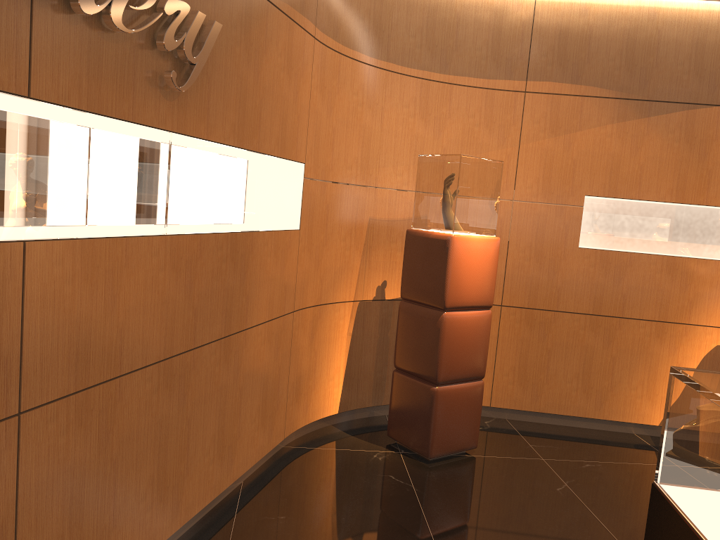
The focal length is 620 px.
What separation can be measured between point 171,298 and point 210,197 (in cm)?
50

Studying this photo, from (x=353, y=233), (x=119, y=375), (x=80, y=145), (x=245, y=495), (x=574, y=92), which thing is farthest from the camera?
(x=574, y=92)

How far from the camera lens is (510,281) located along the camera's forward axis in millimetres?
4928

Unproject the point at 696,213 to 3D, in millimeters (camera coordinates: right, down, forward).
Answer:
(2563, -431, 4750)

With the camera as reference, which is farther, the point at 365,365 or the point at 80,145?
the point at 365,365

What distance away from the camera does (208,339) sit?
2.89 metres

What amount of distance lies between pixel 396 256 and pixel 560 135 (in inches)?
61.9

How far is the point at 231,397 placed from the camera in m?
3.19

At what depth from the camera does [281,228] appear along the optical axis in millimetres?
3579

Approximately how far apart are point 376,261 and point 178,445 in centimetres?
225

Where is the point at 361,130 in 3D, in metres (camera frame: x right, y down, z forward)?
(0.01, -0.97, 4.35)

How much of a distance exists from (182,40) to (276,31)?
99 cm

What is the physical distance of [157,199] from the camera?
2395 millimetres

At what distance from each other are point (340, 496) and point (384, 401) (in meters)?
1.40

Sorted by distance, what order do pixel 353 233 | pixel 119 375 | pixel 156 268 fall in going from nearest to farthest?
1. pixel 119 375
2. pixel 156 268
3. pixel 353 233

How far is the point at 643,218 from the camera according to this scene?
4.79 meters

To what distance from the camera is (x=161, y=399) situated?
2.57 metres

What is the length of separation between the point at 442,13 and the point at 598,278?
7.68ft

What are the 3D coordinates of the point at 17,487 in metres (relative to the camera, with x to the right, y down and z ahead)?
(-1.03, 0.66, 1.88)

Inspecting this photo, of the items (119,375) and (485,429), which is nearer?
(119,375)

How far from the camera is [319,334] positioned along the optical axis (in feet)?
14.0

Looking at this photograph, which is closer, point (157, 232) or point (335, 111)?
point (157, 232)

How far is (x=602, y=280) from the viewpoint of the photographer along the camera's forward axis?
4.86 m
